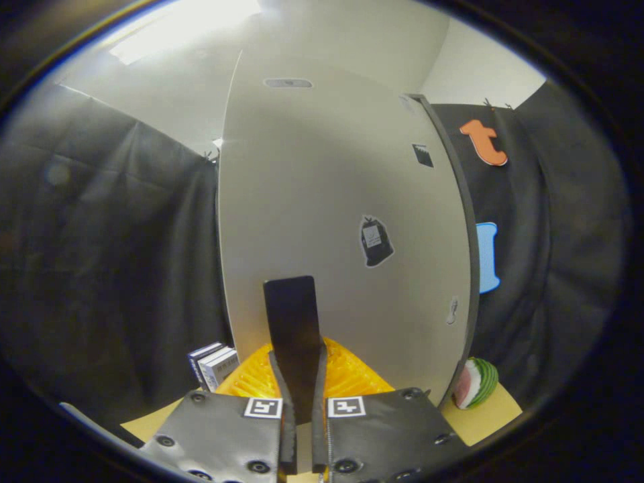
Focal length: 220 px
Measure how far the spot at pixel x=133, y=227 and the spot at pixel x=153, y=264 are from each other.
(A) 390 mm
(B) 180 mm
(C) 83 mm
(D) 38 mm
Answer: B
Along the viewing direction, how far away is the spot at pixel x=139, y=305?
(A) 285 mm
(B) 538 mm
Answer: B
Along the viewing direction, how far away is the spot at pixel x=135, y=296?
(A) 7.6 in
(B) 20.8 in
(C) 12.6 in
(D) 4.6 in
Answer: B
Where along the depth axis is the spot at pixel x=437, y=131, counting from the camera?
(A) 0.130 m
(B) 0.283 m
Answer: B
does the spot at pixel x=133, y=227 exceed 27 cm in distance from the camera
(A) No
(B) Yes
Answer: B
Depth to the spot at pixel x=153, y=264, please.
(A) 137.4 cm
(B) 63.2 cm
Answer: B
